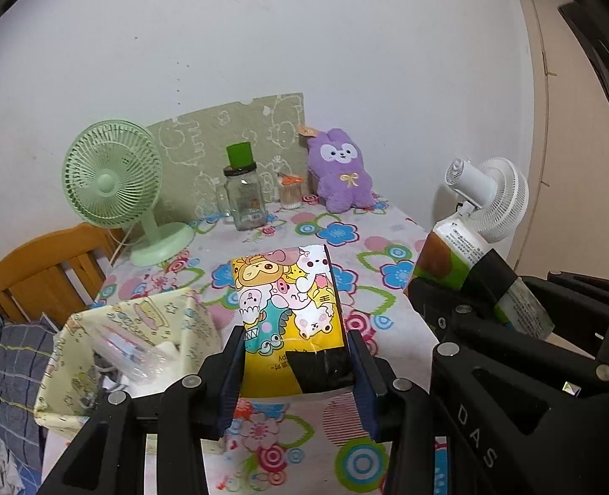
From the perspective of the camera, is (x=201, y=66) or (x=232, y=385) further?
(x=201, y=66)

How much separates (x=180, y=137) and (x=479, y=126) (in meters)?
0.982

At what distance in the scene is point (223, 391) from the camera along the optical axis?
7.0 cm

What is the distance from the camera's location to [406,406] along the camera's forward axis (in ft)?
0.199

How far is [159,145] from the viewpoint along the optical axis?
1.769ft

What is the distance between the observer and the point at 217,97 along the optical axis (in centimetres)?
52.4

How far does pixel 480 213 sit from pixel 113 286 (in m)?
0.992

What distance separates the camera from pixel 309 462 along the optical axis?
174 millimetres

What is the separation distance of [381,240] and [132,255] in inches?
21.46

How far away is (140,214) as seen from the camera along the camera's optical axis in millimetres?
431

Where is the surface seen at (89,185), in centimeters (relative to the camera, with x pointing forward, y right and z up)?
(33.2, -37.9, 12.0)

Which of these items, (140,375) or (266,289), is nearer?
(266,289)

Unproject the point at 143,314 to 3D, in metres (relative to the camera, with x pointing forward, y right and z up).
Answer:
(0.248, -0.185, -0.074)

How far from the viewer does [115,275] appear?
0.474 m

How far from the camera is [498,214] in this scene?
1.927ft

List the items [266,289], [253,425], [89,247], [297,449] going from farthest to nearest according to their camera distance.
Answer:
[89,247] > [253,425] > [297,449] > [266,289]

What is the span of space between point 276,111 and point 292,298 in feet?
1.955

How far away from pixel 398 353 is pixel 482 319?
0.215 meters

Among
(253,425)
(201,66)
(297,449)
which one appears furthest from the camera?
(201,66)

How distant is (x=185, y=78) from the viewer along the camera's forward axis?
475mm

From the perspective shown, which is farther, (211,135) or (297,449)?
(211,135)

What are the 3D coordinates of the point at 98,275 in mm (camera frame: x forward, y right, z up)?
(614, -637, -74)

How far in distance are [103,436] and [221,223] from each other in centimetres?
60.4
